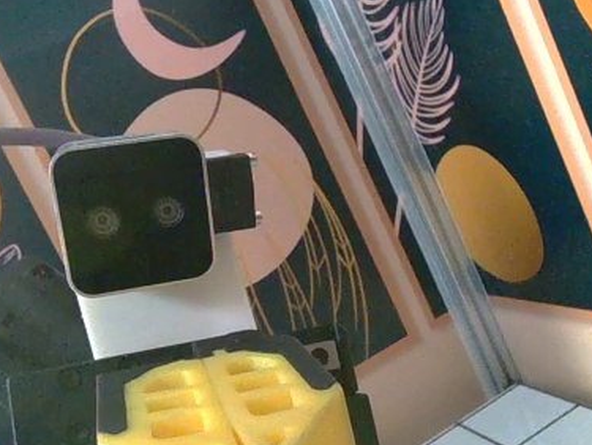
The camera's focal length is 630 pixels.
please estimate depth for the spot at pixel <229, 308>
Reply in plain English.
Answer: The distance from the camera to the spot at pixel <229, 308> is 19 cm.
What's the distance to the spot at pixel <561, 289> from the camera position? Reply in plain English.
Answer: The spot at pixel <561, 289> lies at roughly 71 cm from the camera.
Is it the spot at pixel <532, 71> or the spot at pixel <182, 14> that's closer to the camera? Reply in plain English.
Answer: Between the spot at pixel <532, 71> and the spot at pixel <182, 14>, the one more in the foreground is the spot at pixel <532, 71>.
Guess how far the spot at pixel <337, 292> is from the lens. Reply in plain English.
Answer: Looking through the camera, the spot at pixel <337, 292> is about 81 cm away.
